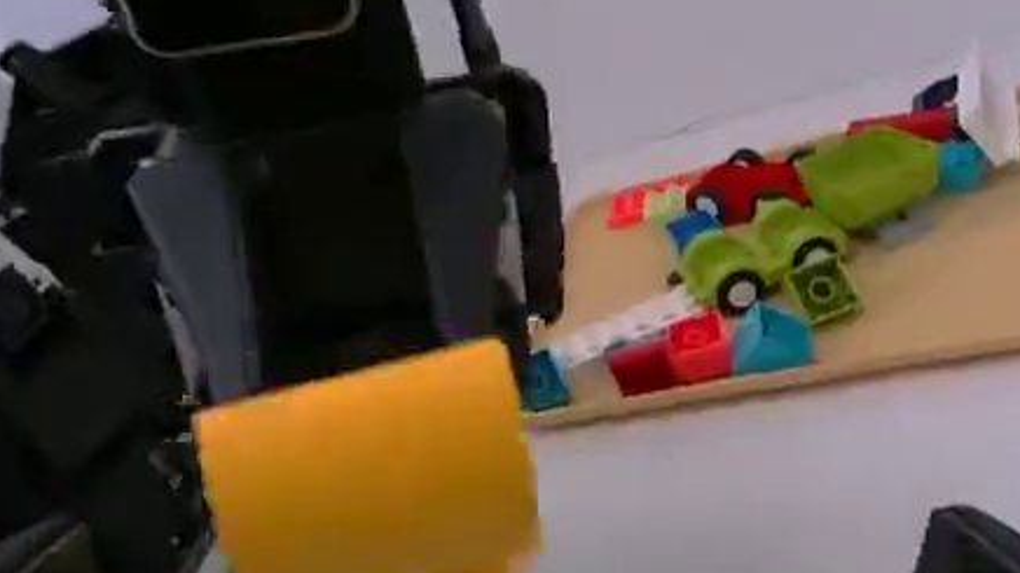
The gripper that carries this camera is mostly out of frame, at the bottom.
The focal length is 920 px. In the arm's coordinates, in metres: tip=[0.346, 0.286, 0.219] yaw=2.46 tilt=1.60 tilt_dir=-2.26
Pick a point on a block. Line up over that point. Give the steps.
Block: pixel (373, 480)
Where the gripper would land: (510, 564)
Error right in the picture ≈ -0.010 m
Error up in the picture ≈ 0.003 m
Picture right, in the arm's axes = (cos(yaw), sin(yaw)) = (cos(2.46), sin(2.46)) = (-0.777, 0.630)
Picture up, in the arm's axes = (-sin(yaw), cos(yaw)) = (-0.630, -0.777)
Move = error right × picture right + error up × picture up = -0.010 × (-0.777, 0.630) + 0.003 × (-0.630, -0.777) = (0.006, -0.009) m
Target = tip + move = (0.346, 0.286) + (0.006, -0.009) = (0.352, 0.277) m
Length of the move = √(0.006² + (-0.009)²) = 0.011 m
Already lined up (within 0.02 m)? 0.011 < 0.02, so yes
